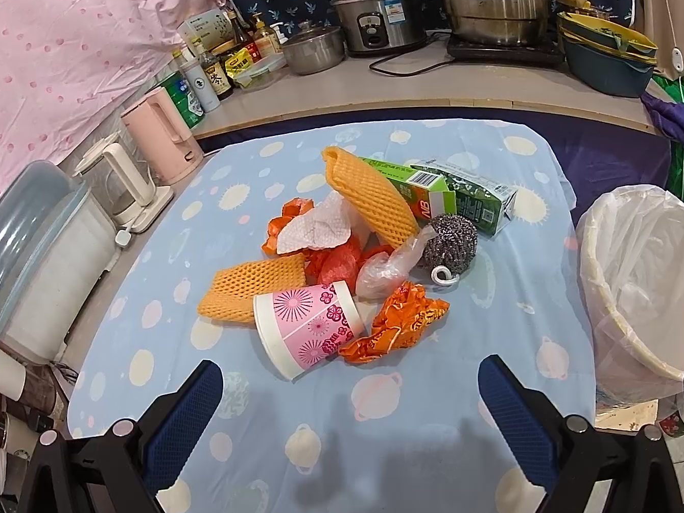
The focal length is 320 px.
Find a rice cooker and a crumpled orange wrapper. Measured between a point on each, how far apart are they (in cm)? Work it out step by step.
Rice cooker: pixel (378, 18), depth ≈ 61.4 cm
Crumpled orange wrapper: pixel (393, 324), depth ≈ 24.2 cm
Offset across the image ≈ 68.1 cm
Depth offset = 61.4 - 24.2 = 37.2 cm
Total distance = √(offset across the image² + depth offset²) = √(68.1² + 37.2²) = 77.6 cm
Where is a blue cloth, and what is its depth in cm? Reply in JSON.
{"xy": [296, 447], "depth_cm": 23.9}
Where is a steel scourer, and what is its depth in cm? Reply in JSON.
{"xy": [449, 245], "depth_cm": 27.5}
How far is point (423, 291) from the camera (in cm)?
26.9
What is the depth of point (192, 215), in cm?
50.8
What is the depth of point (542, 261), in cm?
28.7
